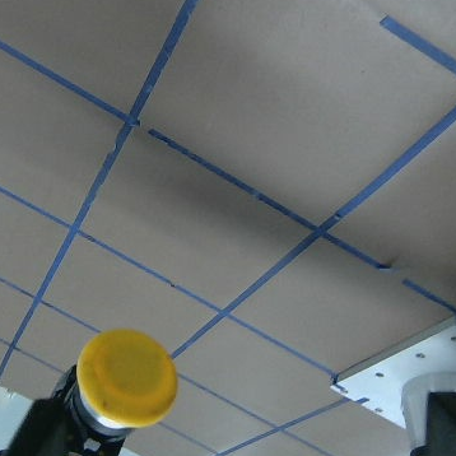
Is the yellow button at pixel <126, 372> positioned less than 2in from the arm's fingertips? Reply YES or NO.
NO
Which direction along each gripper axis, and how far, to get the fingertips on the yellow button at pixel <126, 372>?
1.9in to the left; 1.7in down; 4.8in forward
